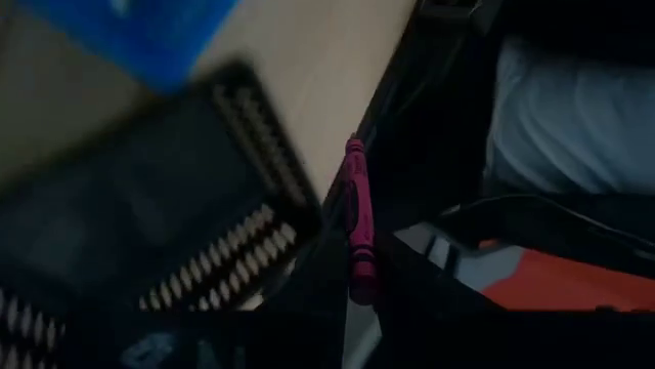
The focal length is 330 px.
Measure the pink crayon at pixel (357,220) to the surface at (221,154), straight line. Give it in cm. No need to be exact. 13 cm
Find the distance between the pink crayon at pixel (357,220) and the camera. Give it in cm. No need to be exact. 10 cm
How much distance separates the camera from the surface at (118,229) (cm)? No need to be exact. 18 cm
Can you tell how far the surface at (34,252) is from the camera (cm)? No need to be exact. 16 cm
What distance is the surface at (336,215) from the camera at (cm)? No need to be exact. 29 cm
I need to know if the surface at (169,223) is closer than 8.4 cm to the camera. no
